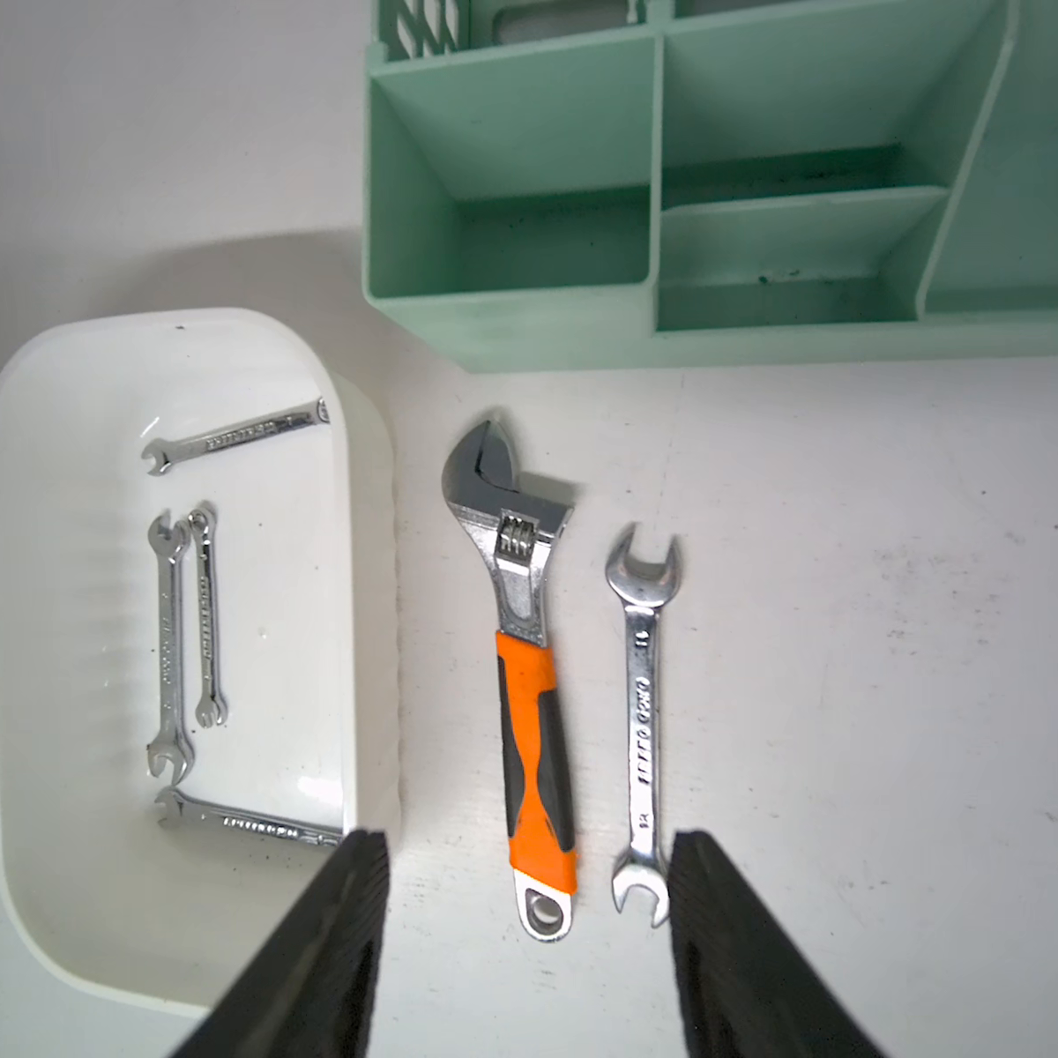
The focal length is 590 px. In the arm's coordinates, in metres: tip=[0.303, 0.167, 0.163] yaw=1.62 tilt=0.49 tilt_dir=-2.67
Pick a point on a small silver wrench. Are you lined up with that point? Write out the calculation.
Small silver wrench: at (203, 519)
Where the gripper would land: (595, 650)
Error right in the picture ≈ -0.186 m
Error up in the picture ≈ 0.049 m
Picture right, in the arm's axes = (cos(yaw), sin(yaw)) = (cos(1.62), sin(1.62)) = (-0.049, 0.999)
Picture up, in the arm's axes = (-sin(yaw), cos(yaw)) = (-0.999, -0.049)
Move = error right * picture right + error up * picture up = -0.186 * (-0.049, 0.999) + 0.049 * (-0.999, -0.049) = (-0.040, -0.188) m
Goal = tip + move = (0.303, 0.167) + (-0.040, -0.188) = (0.263, -0.021) m
Length of the move = sqrt((-0.040)^2 + (-0.188)^2) = 0.192 m
Lined up (within 0.02 m)? 0.192 >= 0.02, so no
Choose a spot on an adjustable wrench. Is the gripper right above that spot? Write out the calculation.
Adjustable wrench: at (514, 523)
Where the gripper would land: (595, 650)
Error right in the picture ≈ -0.032 m
Error up in the picture ≈ 0.049 m
Picture right, in the arm's axes = (cos(yaw), sin(yaw)) = (cos(1.62), sin(1.62)) = (-0.049, 0.999)
Picture up, in the arm's axes = (-sin(yaw), cos(yaw)) = (-0.999, -0.049)
Move = error right * picture right + error up * picture up = -0.032 * (-0.049, 0.999) + 0.049 * (-0.999, -0.049) = (-0.047, -0.034) m
Goal = tip + move = (0.303, 0.167) + (-0.047, -0.034) = (0.256, 0.133) m
Length of the move = sqrt((-0.047)^2 + (-0.034)^2) = 0.058 m
Lined up (within 0.02 m)? 0.058 >= 0.02, so no
